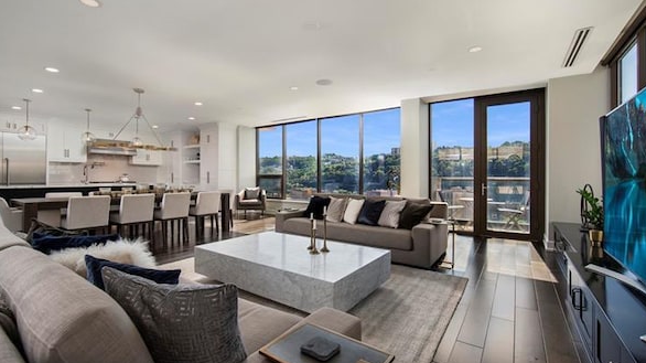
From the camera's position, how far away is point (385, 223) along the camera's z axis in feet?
13.9

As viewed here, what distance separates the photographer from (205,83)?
15.1 ft

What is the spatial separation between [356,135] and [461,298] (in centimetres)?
495

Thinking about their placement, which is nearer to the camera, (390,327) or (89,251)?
(89,251)

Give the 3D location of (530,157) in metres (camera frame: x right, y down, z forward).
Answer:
(3.53, -0.42, 5.31)

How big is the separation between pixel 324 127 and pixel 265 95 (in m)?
2.62

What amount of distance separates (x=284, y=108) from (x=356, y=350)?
19.4 feet

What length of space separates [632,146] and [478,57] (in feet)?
8.16

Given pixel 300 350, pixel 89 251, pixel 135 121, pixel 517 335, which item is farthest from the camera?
pixel 135 121

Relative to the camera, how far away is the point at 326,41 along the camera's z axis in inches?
127

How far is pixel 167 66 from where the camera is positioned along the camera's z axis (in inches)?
153

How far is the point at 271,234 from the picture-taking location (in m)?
3.93

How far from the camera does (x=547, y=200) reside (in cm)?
485

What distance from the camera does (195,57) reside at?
363cm

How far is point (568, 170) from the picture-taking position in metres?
4.56

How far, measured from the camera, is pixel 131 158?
916cm

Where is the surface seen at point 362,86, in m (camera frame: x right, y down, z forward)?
(0.61, -1.52, 4.89)

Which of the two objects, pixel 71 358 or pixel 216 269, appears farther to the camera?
pixel 216 269

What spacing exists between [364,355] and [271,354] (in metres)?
0.31

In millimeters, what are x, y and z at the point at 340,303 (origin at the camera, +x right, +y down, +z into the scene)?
(124, 927, 2332)

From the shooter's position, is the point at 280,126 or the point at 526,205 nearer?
the point at 526,205

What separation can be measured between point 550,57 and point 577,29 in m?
0.75

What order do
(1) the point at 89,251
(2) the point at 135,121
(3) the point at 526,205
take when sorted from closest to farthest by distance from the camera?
(1) the point at 89,251, (3) the point at 526,205, (2) the point at 135,121
